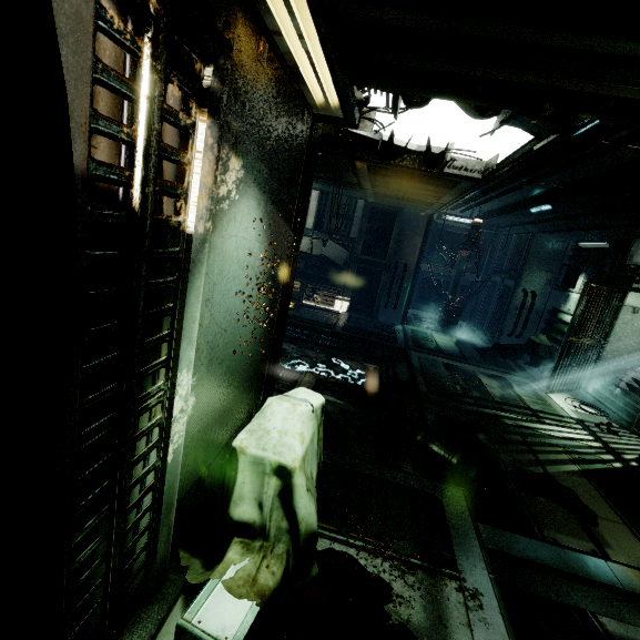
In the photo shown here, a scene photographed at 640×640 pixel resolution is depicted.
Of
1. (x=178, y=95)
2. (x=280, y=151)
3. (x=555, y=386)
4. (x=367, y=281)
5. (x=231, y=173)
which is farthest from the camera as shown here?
(x=367, y=281)

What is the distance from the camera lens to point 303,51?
197 centimetres

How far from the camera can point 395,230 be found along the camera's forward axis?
43.0ft

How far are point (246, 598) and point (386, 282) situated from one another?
41.7 ft

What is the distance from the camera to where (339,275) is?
1407 cm

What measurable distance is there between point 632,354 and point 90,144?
12750 mm

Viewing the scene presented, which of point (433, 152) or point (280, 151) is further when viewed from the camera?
point (433, 152)

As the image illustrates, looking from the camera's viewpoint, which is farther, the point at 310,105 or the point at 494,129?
the point at 494,129

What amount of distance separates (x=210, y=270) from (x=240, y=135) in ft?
2.32

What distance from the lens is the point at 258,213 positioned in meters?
2.34

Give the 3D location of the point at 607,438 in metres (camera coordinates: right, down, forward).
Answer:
(5.88, 2.42, 7.24)

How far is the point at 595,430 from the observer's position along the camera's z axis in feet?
24.6

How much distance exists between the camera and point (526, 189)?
33.6ft

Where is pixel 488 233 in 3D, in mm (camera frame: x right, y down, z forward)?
(7676, -3957, 16109)

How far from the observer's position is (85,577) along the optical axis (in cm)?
144

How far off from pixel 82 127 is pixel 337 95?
190 cm

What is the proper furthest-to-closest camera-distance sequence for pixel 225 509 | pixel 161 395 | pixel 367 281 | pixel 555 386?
pixel 367 281 → pixel 555 386 → pixel 225 509 → pixel 161 395

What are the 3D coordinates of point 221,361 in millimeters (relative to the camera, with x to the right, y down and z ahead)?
(-641, 264, 2310)

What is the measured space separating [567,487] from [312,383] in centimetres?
435

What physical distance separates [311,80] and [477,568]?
369 centimetres

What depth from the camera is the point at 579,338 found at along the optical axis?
911cm

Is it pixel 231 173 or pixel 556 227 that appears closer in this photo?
pixel 231 173

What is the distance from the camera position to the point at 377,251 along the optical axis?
13373 millimetres
